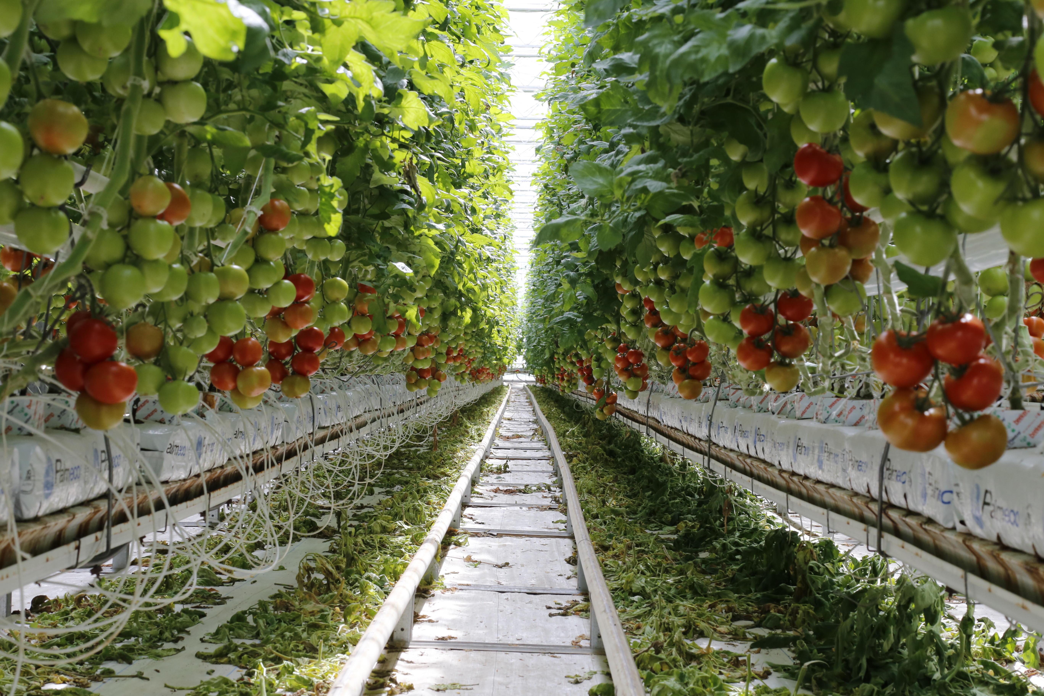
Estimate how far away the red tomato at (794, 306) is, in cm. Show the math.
Edges: (776, 305), (813, 305)
Actual size ≈ 8.1 cm
Size in the image = 813 − 776 = 37 px
Focal length ≈ 660 px
Distance = focal length × actual size / size in the image = 660 × 8.1 / 37 = 144.5 cm
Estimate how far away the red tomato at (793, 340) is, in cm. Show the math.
Edges: (774, 340), (809, 340)
Actual size ≈ 8.1 cm
Size in the image = 809 − 774 = 35 px
Distance = focal length × actual size / size in the image = 660 × 8.1 / 35 = 152.7 cm
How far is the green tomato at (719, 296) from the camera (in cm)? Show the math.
Edges: (698, 296), (735, 296)
Actual size ≈ 8.7 cm
Size in the image = 735 − 698 = 37 px
Distance = focal length × actual size / size in the image = 660 × 8.7 / 37 = 155.2 cm
